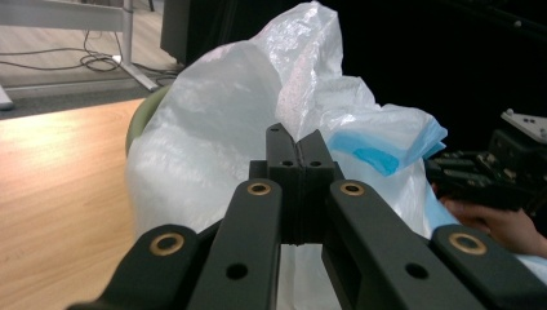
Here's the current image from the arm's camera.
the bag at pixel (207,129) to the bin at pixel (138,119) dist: 2.8 in
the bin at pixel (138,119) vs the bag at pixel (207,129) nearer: the bag
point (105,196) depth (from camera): 14.1 in
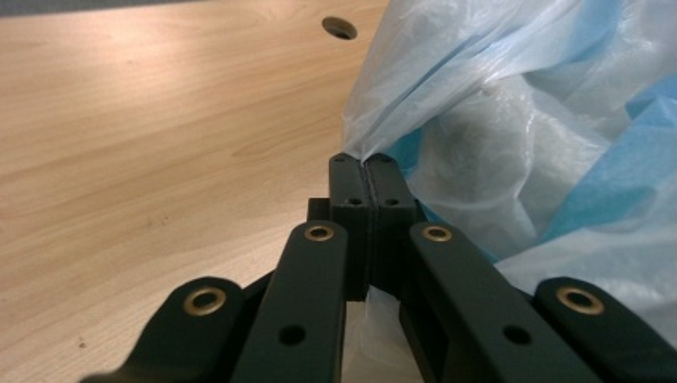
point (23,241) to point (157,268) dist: 3.1 in
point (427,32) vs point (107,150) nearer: point (427,32)
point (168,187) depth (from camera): 10.1 in
